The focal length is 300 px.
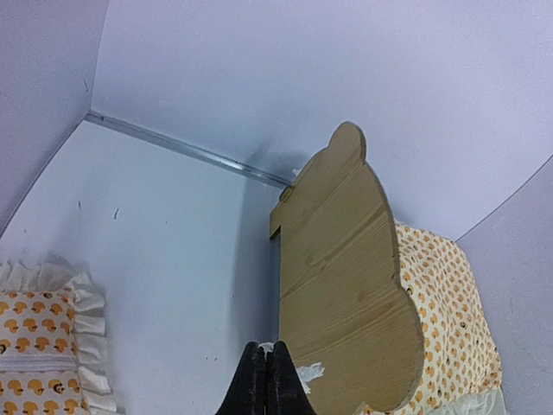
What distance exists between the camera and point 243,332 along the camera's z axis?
387 millimetres

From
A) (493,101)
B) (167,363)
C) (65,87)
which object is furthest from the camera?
(493,101)

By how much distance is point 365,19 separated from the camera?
1.397 feet

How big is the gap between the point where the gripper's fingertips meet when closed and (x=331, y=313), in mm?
212

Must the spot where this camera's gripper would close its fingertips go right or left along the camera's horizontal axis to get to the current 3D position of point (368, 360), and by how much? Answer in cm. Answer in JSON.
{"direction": "right", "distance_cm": 8.3}

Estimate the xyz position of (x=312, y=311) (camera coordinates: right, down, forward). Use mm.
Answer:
(49, 124, 319)

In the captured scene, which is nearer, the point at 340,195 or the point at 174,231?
the point at 340,195

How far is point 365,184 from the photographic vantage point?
313 millimetres

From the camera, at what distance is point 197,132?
60.8 cm

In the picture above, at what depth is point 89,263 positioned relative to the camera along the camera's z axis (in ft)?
1.125

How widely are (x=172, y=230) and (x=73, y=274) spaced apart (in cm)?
17.0

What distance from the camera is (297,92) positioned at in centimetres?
54.0

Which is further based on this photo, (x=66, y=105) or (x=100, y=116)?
(x=100, y=116)

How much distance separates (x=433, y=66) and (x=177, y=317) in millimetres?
621

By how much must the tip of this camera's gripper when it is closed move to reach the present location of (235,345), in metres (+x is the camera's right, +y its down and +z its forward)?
(-0.045, 0.141, 0.276)

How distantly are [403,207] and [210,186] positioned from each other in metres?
0.533

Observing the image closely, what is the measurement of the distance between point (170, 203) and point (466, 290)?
0.568 m

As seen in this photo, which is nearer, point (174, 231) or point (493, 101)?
point (174, 231)

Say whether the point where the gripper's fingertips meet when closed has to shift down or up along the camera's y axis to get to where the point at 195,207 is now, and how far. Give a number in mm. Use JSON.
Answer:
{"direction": "up", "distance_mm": 45}

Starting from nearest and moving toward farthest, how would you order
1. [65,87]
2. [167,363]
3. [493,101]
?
[167,363]
[65,87]
[493,101]

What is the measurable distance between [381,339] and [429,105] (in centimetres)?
51.9

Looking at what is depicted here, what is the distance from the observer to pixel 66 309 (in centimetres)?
27.7

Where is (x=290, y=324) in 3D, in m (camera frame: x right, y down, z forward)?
(0.027, 0.153, 0.351)

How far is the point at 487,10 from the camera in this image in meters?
0.370

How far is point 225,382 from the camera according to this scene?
32.9 cm

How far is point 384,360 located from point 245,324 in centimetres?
24.1

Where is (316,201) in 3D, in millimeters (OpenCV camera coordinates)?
(66, -3, 408)
